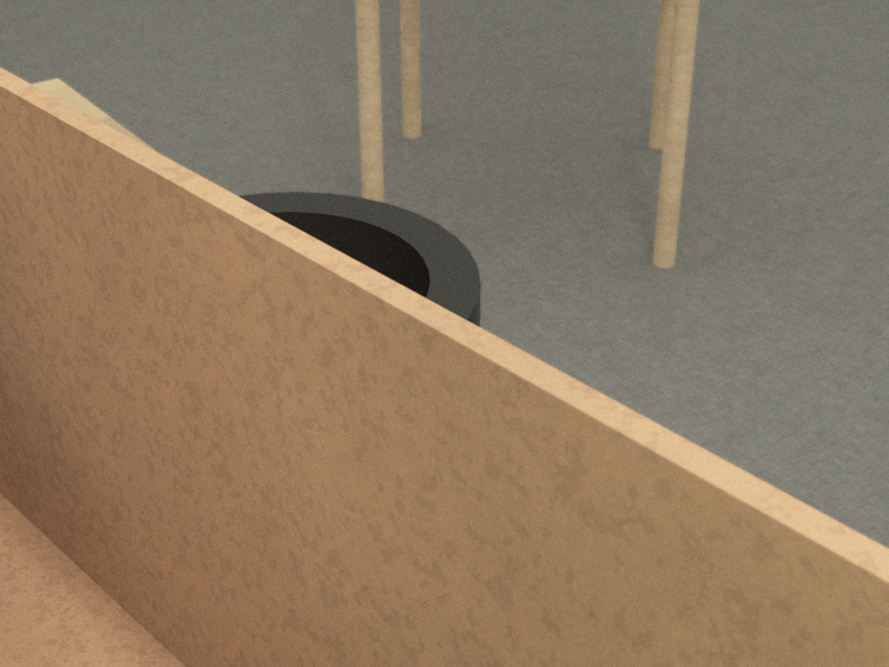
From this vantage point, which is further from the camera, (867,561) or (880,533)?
(880,533)

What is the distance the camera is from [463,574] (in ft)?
0.655

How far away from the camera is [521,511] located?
0.184 meters

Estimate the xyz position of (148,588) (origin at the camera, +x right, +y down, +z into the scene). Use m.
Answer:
(-0.062, 0.053, 0.293)

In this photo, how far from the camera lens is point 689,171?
2.064 m

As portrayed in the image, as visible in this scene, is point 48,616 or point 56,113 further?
point 48,616

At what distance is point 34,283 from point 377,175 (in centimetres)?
152.5

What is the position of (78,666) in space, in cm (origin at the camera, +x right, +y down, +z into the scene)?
(-7.7, 7.0, 29.3)

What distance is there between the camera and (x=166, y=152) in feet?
6.977

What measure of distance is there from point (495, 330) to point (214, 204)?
146.8cm

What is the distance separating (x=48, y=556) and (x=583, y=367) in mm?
1310

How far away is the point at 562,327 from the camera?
1685 mm

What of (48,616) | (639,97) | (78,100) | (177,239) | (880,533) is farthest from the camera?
(639,97)

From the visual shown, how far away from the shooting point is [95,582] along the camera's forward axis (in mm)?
316

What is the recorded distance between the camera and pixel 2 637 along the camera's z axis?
30.1cm

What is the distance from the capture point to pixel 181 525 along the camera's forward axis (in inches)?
10.56

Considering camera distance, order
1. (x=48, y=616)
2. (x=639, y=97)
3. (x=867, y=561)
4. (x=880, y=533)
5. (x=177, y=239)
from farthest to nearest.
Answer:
(x=639, y=97)
(x=880, y=533)
(x=48, y=616)
(x=177, y=239)
(x=867, y=561)

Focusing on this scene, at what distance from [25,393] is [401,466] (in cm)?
13.4

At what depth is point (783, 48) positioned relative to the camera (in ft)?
8.234

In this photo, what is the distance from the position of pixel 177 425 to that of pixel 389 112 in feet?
6.698

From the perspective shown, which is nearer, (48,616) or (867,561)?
(867,561)

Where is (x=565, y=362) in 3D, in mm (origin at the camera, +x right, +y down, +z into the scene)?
(140, 33, 1619)

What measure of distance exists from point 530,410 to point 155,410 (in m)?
0.105
